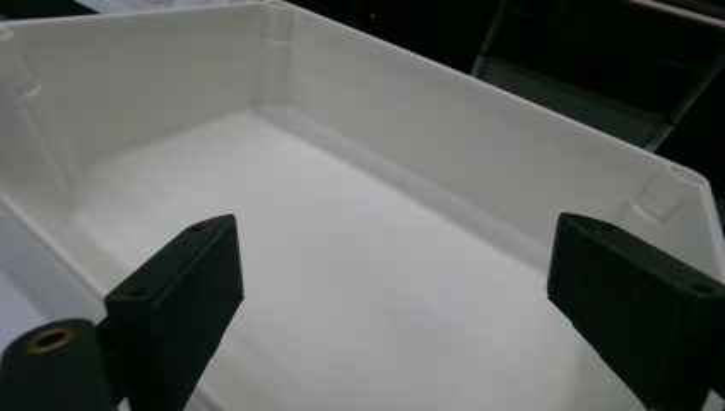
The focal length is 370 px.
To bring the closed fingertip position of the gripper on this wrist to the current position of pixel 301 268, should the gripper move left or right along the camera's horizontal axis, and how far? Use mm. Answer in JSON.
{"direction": "left", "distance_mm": 40}

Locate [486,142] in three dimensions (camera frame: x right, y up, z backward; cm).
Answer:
(8.1, 4.0, -24.1)

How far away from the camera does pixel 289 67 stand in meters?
0.30

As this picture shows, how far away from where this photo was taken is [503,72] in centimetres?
181.4

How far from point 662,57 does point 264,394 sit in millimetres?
2026

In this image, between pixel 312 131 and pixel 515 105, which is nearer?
pixel 515 105

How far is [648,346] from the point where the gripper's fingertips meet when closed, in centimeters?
6.6

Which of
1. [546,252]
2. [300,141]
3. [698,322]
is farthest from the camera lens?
[300,141]

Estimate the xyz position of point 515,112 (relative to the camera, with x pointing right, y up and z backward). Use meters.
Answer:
(0.093, 0.056, -0.224)

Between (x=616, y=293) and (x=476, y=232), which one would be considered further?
(x=476, y=232)

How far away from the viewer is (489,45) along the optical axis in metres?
1.75

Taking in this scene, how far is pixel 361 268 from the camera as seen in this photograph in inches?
8.06

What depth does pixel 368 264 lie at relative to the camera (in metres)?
0.21

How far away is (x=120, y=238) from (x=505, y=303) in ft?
0.67

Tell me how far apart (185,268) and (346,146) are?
0.763 feet

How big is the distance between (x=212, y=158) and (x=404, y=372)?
18.1 cm

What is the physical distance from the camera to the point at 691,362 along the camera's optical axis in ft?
0.21

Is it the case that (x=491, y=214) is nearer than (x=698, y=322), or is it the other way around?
(x=698, y=322)

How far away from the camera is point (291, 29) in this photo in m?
0.28

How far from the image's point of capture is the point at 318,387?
0.500 ft

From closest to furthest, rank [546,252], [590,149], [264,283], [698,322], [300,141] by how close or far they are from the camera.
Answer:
1. [698,322]
2. [264,283]
3. [590,149]
4. [546,252]
5. [300,141]

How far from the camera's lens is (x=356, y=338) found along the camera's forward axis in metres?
0.17

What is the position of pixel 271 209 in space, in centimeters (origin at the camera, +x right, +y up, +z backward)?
(-5.5, -0.3, -22.6)

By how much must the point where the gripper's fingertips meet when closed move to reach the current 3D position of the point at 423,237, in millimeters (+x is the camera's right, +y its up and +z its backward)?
(30, -14, -122)

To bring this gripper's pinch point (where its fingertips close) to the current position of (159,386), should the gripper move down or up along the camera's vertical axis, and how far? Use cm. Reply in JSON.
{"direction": "down", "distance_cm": 2.4}

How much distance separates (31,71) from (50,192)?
5.8cm

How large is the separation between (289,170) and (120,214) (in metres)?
0.10
